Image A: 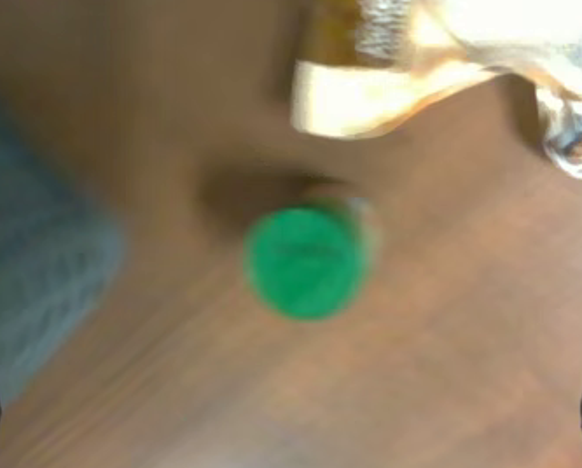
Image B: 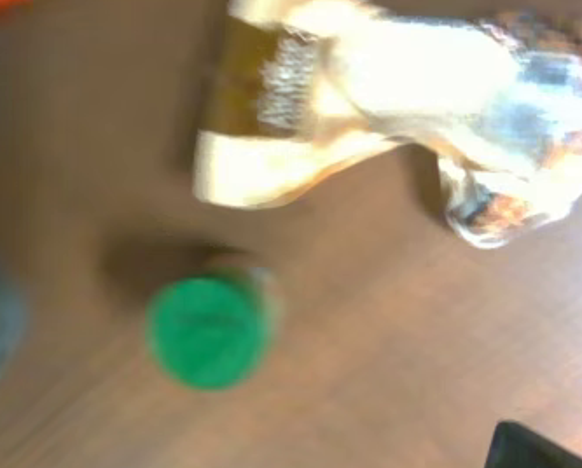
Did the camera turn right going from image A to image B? yes
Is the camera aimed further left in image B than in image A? no
